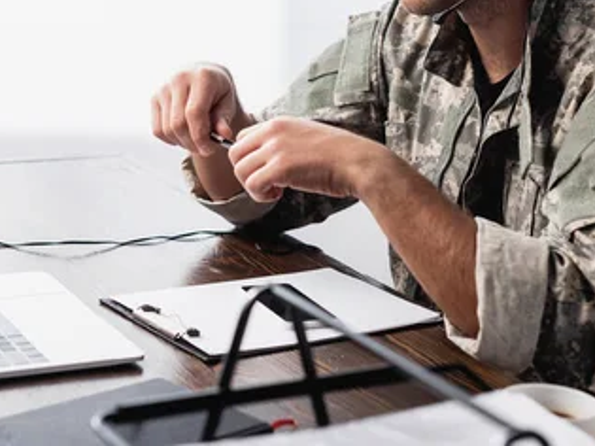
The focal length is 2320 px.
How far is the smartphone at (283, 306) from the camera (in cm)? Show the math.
Edges: (242, 287), (334, 317)
Physical size across the view ≈ 8.2 cm
Size in the image = √((334 - 242)² + (317 - 287)²) = 97 px
Depth = focal length × physical size / size in the image = 2320 × 8.2 / 97 = 196.1 cm
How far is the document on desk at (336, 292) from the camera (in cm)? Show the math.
Edges: (100, 300), (438, 322)
Physical size across the view ≈ 29.0 cm
Size in the image = √((438 - 100)² + (322 - 300)²) = 339 px
Depth = focal length × physical size / size in the image = 2320 × 29.0 / 339 = 198.5 cm
